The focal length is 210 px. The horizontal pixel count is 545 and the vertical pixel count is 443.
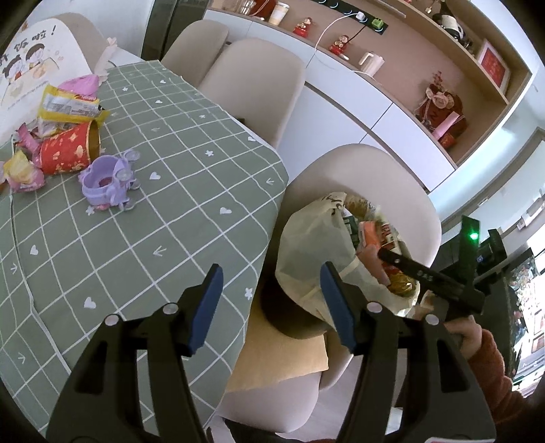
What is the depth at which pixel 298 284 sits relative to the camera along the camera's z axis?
0.922 feet

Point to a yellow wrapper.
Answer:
[65,106]

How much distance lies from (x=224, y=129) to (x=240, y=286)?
28.2 cm

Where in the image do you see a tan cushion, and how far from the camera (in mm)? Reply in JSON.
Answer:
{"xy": [283, 354], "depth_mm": 385}

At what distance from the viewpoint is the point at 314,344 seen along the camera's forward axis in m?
0.436

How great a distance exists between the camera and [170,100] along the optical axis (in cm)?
35.0

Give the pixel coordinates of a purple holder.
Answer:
(106, 181)

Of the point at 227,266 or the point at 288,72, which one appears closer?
the point at 227,266

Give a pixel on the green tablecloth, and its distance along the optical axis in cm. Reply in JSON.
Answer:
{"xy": [153, 222], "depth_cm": 21.6}

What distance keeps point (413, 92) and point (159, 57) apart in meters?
1.869

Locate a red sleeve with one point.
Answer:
(484,354)

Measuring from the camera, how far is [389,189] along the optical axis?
0.372 meters

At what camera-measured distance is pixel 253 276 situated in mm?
237

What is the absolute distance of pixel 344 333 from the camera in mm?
69

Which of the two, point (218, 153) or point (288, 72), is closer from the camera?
point (218, 153)

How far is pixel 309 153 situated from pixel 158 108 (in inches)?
33.57

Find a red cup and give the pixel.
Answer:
(65, 153)

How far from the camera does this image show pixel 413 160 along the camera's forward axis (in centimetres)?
77.0

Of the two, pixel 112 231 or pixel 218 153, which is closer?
pixel 112 231

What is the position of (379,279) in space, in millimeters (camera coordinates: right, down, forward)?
(147, 84, 247)

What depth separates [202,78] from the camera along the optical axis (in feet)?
2.638

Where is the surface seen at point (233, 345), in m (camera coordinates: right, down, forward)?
(-0.039, 0.134, 0.188)

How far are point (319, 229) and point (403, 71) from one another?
113.9 centimetres
